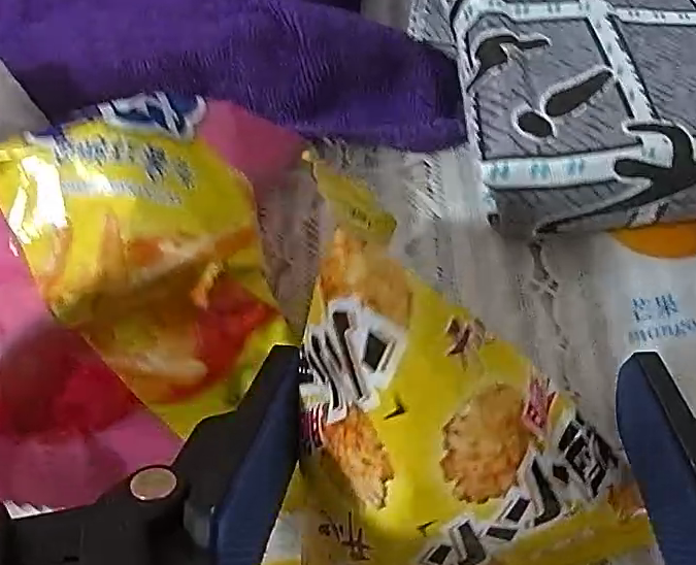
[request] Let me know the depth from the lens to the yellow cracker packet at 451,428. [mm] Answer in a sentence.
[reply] The depth is 86mm.
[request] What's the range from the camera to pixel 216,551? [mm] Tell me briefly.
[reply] Roughly 75mm.
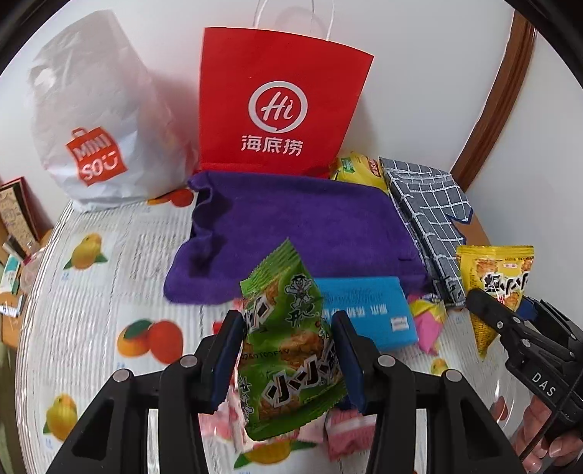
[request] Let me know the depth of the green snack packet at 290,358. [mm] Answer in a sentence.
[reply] The depth is 93mm.
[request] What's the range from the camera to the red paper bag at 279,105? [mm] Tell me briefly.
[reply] Roughly 300mm.
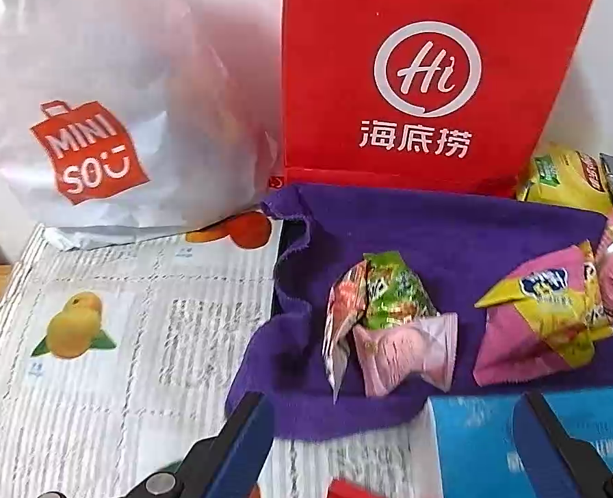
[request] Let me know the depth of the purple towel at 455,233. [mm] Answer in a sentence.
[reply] The depth is 379mm.
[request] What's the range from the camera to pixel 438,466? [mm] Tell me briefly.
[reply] Roughly 189mm.
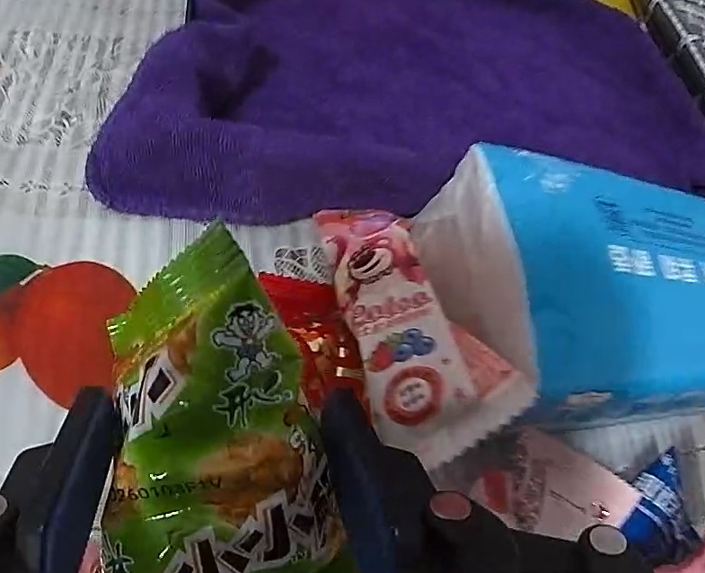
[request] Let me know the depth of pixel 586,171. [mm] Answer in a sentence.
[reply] The depth is 180mm.
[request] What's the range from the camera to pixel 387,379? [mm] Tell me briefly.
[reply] Roughly 129mm.
